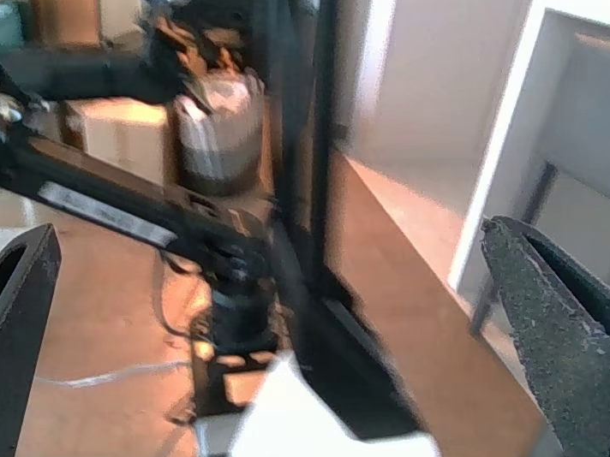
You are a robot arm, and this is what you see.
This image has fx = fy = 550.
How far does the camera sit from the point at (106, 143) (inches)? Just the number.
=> 75.1
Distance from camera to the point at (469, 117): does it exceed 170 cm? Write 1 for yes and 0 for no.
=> 1
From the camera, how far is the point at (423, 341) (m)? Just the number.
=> 1.514
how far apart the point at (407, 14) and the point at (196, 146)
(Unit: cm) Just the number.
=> 108.2
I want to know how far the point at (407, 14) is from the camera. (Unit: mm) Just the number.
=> 2383
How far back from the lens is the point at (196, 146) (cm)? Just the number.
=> 198.5
